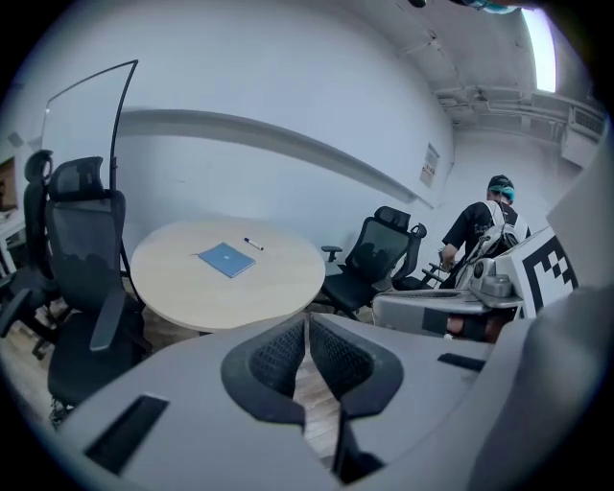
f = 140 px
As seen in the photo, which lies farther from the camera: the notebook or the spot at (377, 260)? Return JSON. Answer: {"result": "spot at (377, 260)"}
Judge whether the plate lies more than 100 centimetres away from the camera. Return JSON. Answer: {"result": null}
